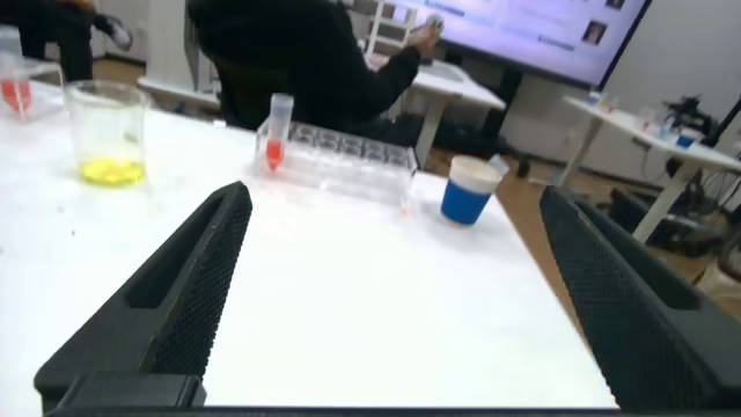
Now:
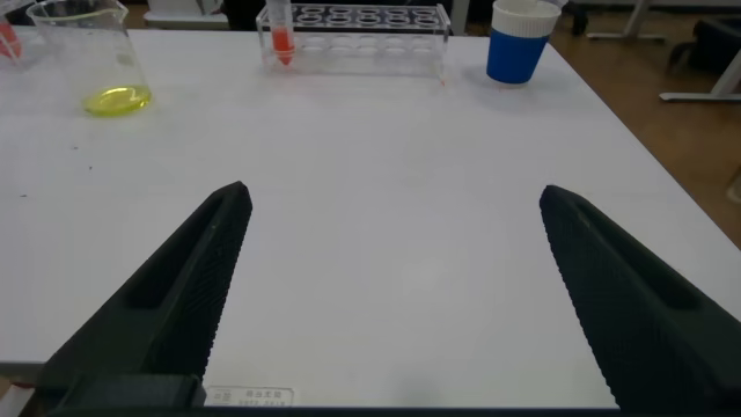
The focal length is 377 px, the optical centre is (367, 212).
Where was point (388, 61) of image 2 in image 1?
[361, 185]
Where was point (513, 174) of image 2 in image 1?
[452, 304]
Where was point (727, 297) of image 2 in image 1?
out of view
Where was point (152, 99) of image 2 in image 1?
[145, 176]
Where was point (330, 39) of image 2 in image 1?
[315, 157]
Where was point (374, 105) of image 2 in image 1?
[344, 221]
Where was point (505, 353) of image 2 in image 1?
out of view
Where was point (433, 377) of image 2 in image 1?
out of view
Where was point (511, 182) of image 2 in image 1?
[449, 311]
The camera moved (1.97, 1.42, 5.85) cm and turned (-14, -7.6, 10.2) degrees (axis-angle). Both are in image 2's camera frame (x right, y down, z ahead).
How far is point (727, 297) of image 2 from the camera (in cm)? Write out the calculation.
Same point in image 1: out of view, so can't triangulate
Depth by eye ~ 26.4 cm
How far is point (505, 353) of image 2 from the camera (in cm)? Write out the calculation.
Same point in image 1: out of view, so can't triangulate
Depth by eye ~ 23.4 cm
